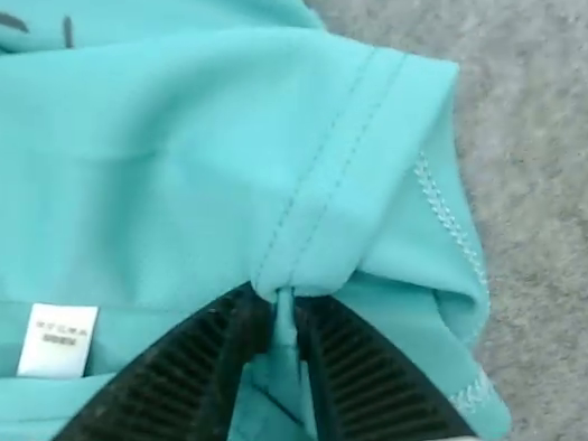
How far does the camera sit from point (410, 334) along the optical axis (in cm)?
13.8

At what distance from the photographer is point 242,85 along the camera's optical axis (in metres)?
0.13

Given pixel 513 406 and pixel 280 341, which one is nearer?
pixel 280 341

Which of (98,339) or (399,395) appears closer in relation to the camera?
(399,395)

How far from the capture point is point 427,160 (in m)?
0.13

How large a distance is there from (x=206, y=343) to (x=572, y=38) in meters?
0.12

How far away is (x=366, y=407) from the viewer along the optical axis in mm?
89

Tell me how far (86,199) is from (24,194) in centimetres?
1.6

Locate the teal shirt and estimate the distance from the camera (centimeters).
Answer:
[171,135], 13.0 centimeters

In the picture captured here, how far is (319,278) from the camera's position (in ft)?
0.42

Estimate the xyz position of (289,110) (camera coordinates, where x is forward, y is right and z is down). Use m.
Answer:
(0.127, -0.001, -0.027)

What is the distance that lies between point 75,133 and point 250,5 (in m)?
0.05

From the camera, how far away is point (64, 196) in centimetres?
13.1

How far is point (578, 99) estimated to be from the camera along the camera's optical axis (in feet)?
0.47

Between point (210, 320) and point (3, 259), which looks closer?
point (210, 320)

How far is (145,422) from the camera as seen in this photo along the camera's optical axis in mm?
85

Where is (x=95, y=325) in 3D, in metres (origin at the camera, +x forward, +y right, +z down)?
(0.140, -0.055, 0.029)

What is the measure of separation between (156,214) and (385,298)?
0.217 feet
